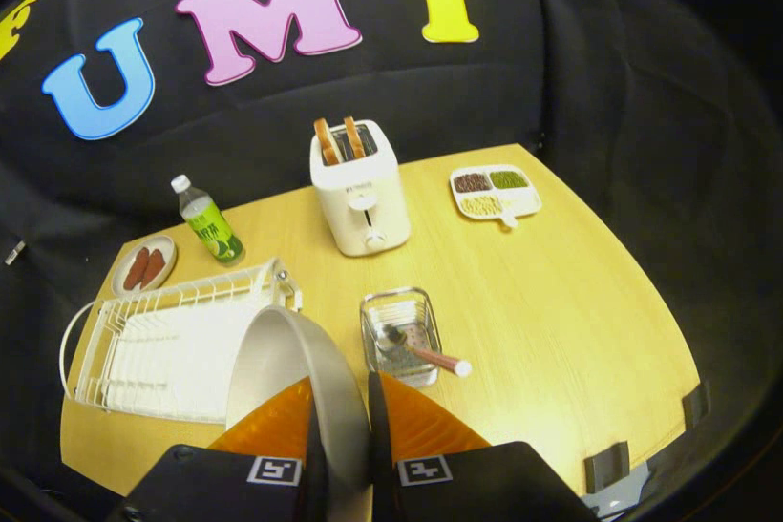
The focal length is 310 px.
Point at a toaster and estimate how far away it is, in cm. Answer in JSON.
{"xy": [356, 184], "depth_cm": 37.8}
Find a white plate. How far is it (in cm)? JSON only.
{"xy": [157, 241], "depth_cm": 63.5}
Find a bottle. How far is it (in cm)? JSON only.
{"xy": [199, 210], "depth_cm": 44.6}
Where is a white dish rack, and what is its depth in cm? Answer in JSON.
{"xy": [165, 342], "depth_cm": 42.5}
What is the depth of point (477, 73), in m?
0.601
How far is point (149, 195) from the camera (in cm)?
66.7
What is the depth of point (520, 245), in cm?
41.1
